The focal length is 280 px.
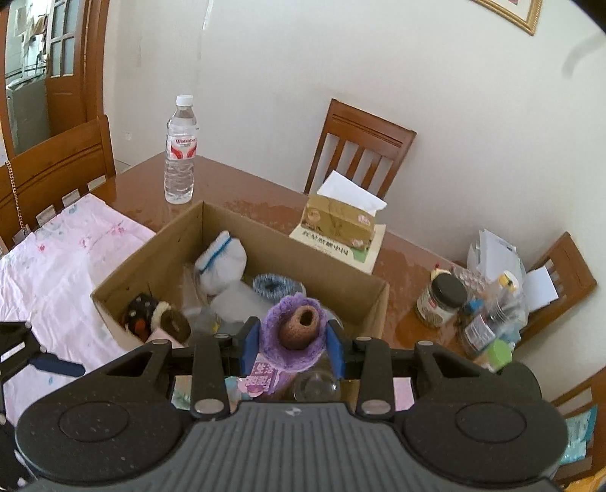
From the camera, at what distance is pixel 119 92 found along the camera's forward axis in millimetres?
1427

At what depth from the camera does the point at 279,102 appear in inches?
45.96

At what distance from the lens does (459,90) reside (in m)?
0.828

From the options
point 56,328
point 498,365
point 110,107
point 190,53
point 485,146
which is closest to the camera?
point 56,328

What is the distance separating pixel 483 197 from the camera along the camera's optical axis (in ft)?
3.388

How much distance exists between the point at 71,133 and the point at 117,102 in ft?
4.905

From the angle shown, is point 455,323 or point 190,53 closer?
point 455,323

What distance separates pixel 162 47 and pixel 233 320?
1.660 meters

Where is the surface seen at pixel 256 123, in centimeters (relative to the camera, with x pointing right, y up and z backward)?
(-18.3, 67.4, -127.4)

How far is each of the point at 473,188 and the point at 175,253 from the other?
1.210 m

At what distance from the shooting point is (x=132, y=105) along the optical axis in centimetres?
145.8

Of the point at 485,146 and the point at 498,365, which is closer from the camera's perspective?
the point at 498,365

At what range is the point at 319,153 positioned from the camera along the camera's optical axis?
1.185 metres

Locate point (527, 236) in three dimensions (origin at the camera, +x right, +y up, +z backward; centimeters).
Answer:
(113.5, 11.4, -100.9)

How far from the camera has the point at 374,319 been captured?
337mm

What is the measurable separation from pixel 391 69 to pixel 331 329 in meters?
1.179

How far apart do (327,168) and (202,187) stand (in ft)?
2.498

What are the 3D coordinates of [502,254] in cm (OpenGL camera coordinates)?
(87.9, 2.5, -94.3)

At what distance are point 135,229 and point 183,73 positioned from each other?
127.5 cm

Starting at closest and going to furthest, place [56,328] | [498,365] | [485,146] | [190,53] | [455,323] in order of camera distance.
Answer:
1. [56,328]
2. [498,365]
3. [455,323]
4. [485,146]
5. [190,53]

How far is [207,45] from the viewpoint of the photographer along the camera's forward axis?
42.43 inches

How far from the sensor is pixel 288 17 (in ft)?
2.918
